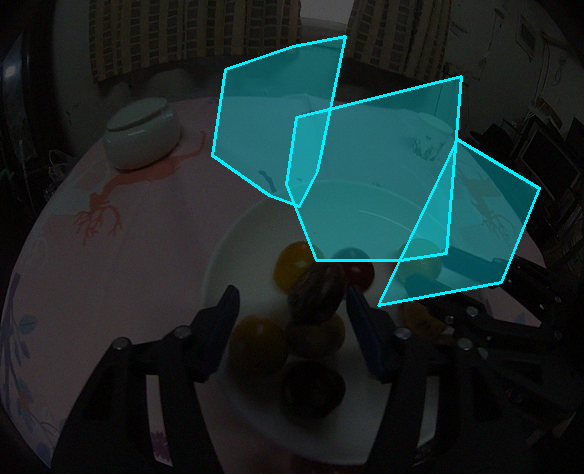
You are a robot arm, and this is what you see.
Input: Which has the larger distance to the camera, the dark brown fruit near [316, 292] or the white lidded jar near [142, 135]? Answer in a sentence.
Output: In this photo, of the dark brown fruit near [316, 292] and the white lidded jar near [142, 135], the more distant one is the white lidded jar.
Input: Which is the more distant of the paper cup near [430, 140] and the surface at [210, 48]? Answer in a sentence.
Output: Of the paper cup near [430, 140] and the surface at [210, 48], the more remote from the camera is the surface at [210, 48].
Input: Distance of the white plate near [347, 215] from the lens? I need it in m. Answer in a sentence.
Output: From the viewpoint of this photo, the white plate near [347, 215] is 0.230 m away.
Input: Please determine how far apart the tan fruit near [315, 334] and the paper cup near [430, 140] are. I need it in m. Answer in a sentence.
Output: The 3D distance between the tan fruit near [315, 334] and the paper cup near [430, 140] comes to 0.373 m.
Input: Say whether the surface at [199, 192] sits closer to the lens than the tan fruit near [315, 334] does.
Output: no
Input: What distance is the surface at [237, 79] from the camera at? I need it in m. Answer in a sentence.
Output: The image puts the surface at [237, 79] at a depth of 0.758 m.
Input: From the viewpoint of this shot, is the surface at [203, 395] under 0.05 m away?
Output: no
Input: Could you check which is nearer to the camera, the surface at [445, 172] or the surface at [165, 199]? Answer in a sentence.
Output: Between the surface at [445, 172] and the surface at [165, 199], the one that comes first in depth is the surface at [165, 199].
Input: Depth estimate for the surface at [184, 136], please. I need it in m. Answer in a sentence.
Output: The surface at [184, 136] appears at a camera distance of 0.332 m.
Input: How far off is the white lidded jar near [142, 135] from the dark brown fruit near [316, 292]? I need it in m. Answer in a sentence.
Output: The segment joining the dark brown fruit near [316, 292] and the white lidded jar near [142, 135] has a length of 0.310 m.
